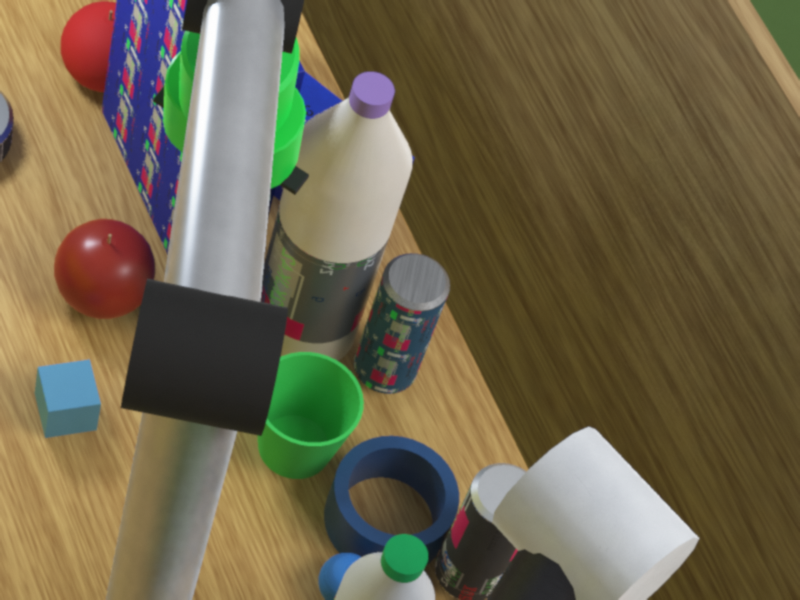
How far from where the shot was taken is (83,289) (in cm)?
170.3

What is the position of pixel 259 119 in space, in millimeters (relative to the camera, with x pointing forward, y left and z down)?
(1090, 71, -91)

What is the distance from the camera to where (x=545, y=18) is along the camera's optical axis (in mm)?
2181

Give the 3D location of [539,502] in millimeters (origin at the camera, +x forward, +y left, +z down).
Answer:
(1253, -81, 117)

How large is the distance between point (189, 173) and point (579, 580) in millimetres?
359

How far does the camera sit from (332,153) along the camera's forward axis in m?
1.56

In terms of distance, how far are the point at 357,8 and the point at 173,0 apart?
100.8 centimetres

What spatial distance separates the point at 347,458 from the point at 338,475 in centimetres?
1.7

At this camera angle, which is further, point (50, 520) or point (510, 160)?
point (510, 160)

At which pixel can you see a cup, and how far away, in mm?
[309,414], 1733 mm

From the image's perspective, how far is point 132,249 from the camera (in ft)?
5.62

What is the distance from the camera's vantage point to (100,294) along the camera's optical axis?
1703 millimetres

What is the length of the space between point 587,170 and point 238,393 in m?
1.28

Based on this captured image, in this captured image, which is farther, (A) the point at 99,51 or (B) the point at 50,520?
(A) the point at 99,51

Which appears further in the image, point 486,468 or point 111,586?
point 486,468

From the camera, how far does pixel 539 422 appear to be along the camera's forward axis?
2420 millimetres

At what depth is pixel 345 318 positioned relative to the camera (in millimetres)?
1716

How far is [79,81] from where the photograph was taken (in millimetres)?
1853
